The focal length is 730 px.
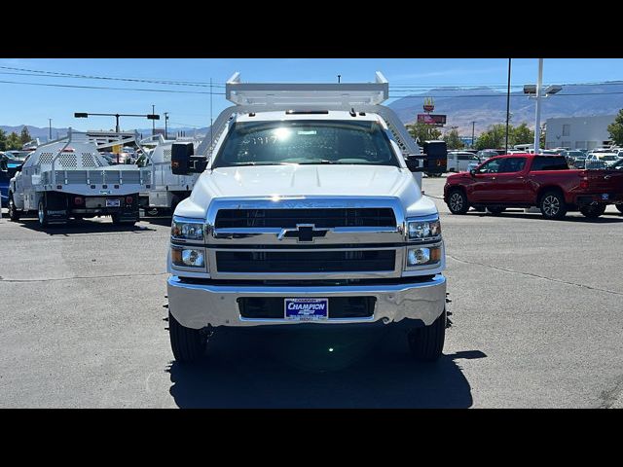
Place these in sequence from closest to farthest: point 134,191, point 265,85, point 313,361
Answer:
1. point 313,361
2. point 265,85
3. point 134,191

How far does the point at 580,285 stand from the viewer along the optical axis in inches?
385

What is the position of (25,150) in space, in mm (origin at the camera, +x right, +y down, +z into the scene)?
(-11941, -3479, 30328)

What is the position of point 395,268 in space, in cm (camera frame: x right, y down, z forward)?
(62, 25, 531)

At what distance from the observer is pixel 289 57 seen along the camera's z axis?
7.52 meters

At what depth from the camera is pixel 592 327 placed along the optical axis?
738cm

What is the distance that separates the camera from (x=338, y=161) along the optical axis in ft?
22.0

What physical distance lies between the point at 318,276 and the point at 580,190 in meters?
15.8

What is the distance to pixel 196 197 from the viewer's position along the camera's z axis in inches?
232

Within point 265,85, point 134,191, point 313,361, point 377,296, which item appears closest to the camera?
point 377,296

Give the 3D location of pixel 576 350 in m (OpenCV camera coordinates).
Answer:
(2.39, 1.06, 6.54)

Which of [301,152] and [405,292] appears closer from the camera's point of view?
[405,292]

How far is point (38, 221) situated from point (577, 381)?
747 inches

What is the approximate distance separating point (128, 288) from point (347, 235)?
536cm

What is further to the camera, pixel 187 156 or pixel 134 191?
pixel 134 191

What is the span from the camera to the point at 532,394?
532cm

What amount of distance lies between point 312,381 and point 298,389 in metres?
0.22

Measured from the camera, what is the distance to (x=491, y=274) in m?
10.8

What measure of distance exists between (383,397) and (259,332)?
1023 millimetres

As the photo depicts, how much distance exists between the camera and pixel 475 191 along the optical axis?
2231cm

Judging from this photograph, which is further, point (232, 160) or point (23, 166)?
point (23, 166)

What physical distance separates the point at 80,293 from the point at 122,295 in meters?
0.63

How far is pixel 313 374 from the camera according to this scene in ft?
19.3
